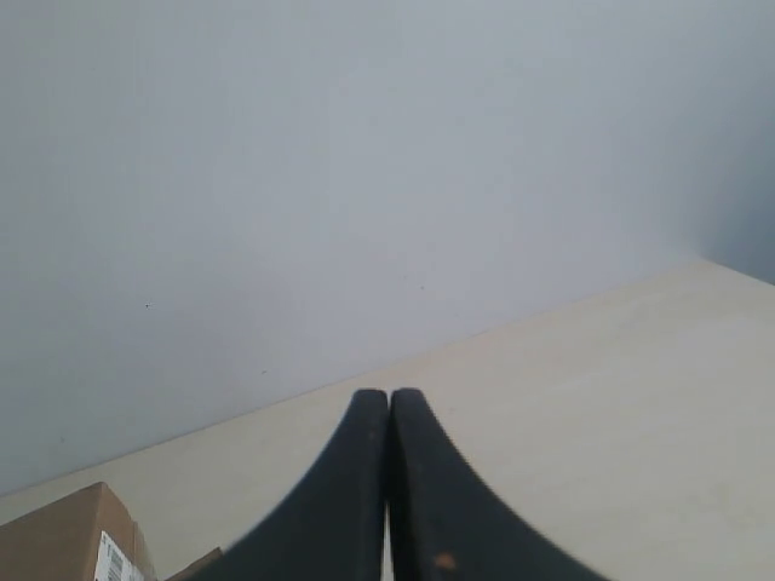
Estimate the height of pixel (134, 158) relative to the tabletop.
13 inches
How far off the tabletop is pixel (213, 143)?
12 inches
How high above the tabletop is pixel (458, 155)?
9 inches
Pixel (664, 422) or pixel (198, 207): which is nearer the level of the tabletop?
pixel (664, 422)
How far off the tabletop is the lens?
12 inches
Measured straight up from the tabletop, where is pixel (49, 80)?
16 inches
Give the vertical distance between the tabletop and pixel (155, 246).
9 inches
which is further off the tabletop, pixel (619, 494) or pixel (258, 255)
pixel (258, 255)
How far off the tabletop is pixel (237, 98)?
14 inches
